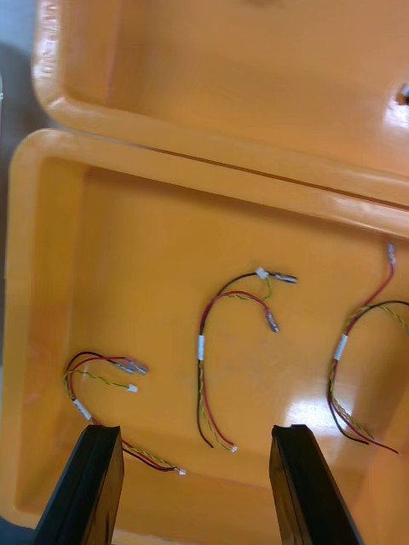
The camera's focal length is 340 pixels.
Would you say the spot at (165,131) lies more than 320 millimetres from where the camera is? no
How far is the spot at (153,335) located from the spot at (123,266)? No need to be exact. 65 millimetres
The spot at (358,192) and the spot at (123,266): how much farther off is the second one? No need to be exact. 83 millimetres
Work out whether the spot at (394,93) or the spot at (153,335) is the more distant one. the spot at (153,335)
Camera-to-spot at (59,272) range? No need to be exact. 248 millimetres
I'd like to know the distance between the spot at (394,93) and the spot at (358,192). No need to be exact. 96 millimetres
